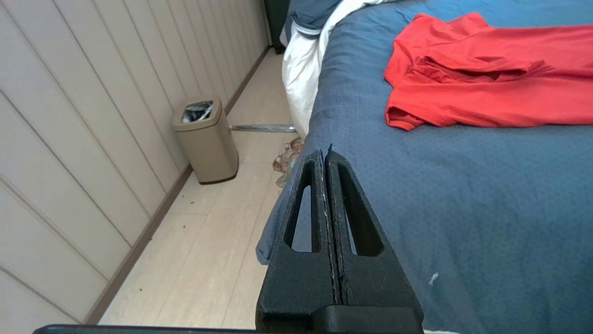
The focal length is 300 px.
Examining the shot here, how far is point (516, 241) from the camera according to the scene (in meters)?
0.312

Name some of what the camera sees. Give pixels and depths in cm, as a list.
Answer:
- garment (486,93): 39.2 cm

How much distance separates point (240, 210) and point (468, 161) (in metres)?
0.848

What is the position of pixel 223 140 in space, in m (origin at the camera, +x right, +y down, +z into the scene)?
(-0.262, -0.113, 1.098)

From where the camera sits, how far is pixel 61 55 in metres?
0.728

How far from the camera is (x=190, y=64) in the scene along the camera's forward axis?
48.46 inches

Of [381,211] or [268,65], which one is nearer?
[381,211]

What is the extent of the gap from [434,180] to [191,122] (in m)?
0.885

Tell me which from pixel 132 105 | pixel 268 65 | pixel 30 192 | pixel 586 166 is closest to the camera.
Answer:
pixel 586 166

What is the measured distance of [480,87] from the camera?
1.304ft

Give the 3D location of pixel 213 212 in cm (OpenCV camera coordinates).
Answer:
(-29.1, 14.7, 107.5)

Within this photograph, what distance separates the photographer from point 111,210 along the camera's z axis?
89.2 cm

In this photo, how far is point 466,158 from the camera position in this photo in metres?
0.331

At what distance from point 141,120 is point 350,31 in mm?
719

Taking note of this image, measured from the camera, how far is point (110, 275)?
2.944 ft

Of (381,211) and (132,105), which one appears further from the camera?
(132,105)

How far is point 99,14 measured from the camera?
81.7cm

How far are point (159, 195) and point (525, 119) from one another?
106.2 cm
